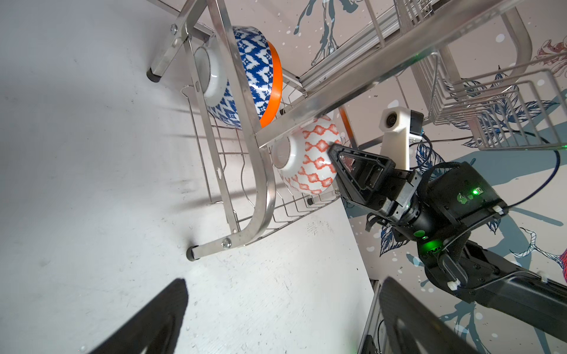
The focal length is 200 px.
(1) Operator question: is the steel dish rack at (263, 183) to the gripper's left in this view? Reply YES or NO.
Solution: YES.
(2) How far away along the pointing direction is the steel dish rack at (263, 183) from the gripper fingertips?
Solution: 3.0 in.
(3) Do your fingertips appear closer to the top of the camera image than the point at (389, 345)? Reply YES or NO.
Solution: YES.
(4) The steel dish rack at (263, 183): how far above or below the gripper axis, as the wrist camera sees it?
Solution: Up 0.4 in.
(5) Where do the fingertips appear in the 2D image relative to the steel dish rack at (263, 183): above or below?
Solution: Below.
